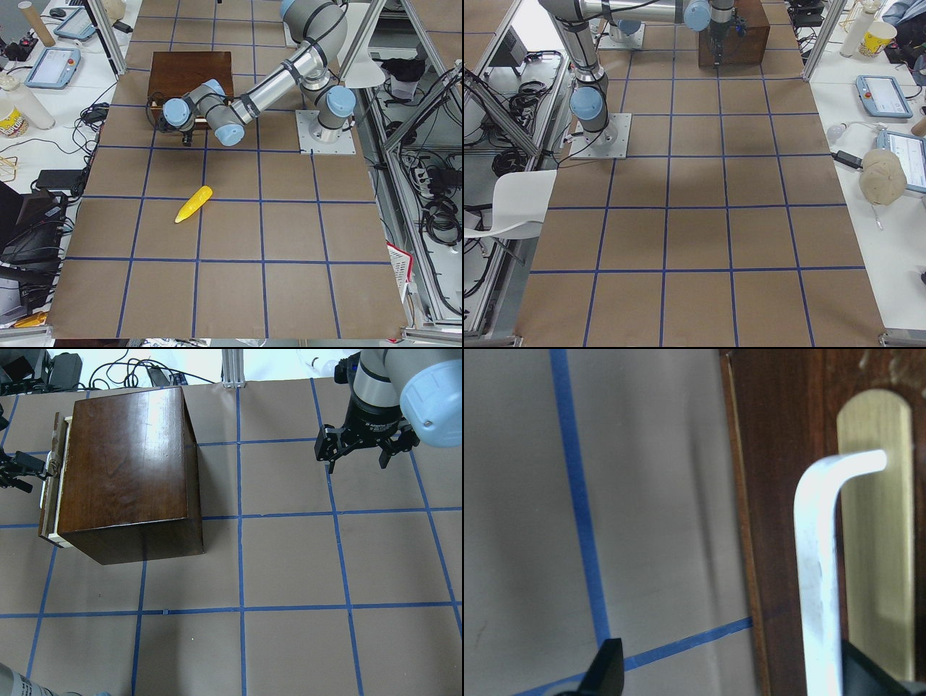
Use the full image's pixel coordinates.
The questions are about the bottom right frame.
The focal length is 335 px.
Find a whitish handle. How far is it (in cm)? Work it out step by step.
Location: (818, 565)
Edge pixels: (804, 668), (845, 454)
Size in pixels = sqrt((845 - 804)**2 + (668 - 454)**2) = 218 px
Physical size ~ 8.8 cm
Distance = focal length * physical size / size in pixels = 335 * 8.8 / 218 = 13.5 cm
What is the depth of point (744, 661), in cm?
30.0
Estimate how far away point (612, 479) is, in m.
0.232
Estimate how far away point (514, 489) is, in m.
0.206
